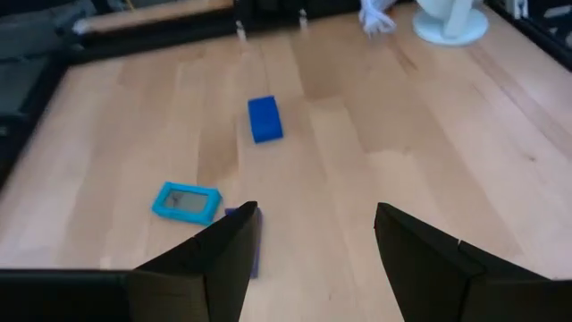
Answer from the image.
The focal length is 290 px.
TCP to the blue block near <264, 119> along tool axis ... 24 centimetres
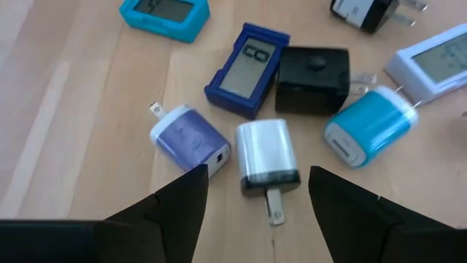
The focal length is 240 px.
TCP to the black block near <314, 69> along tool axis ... 4 centimetres
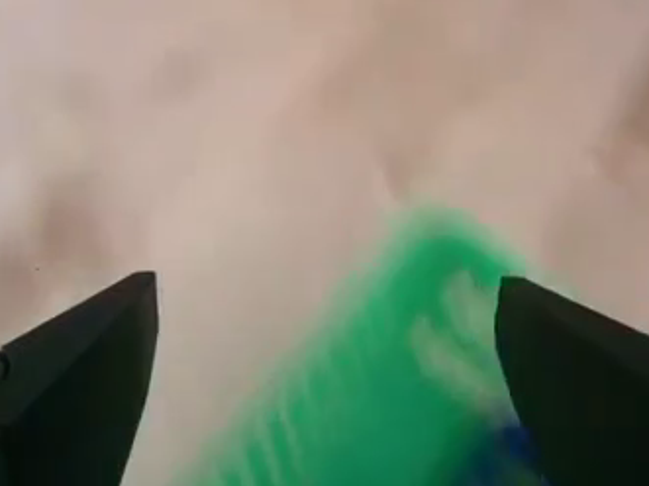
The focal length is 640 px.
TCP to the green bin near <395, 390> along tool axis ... 6 centimetres
